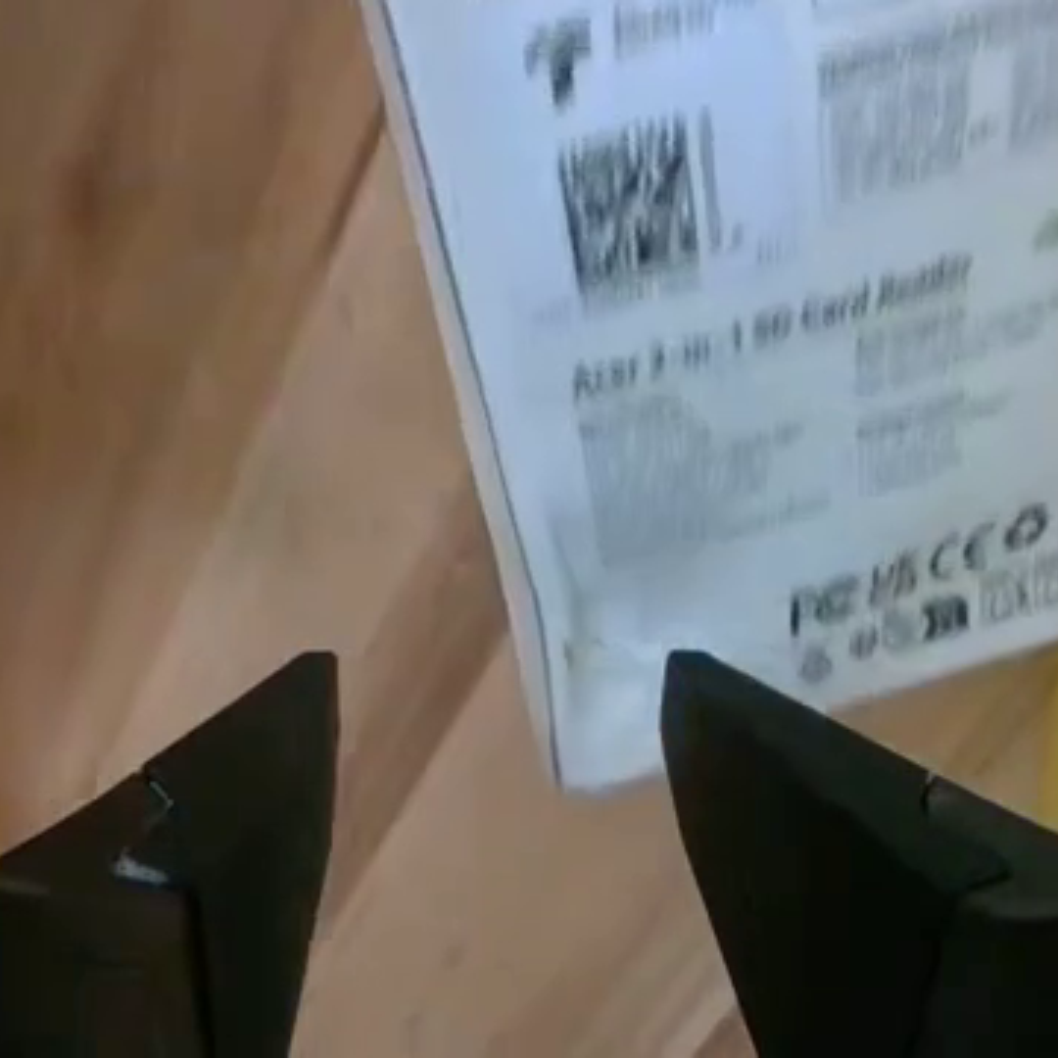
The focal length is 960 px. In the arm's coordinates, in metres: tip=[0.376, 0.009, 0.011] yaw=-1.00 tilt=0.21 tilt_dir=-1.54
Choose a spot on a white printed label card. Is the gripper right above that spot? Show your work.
White printed label card: at (800, 216)
Where the gripper would land: (473, 598)
Gap right in the image ~ 0.030 m
Gap up in the image ~ 0.052 m
Image right, in the arm's axes = (cos(yaw), sin(yaw)) = (cos(-1.00), sin(-1.00)) = (0.540, -0.841)
Image up, in the arm's axes = (-sin(yaw), cos(yaw)) = (0.841, 0.540)
Move = gap right * image right + gap up * image up = 0.030 * (0.540, -0.841) + 0.052 * (0.841, 0.540) = (0.060, 0.003) m
New position = tip + move = (0.376, 0.009) + (0.060, 0.003) = (0.436, 0.012) m
Length of the move = sqrt(0.060**2 + 0.003**2) = 0.060 m
Lined up (within 0.02 m)? 0.060 >= 0.02, so no
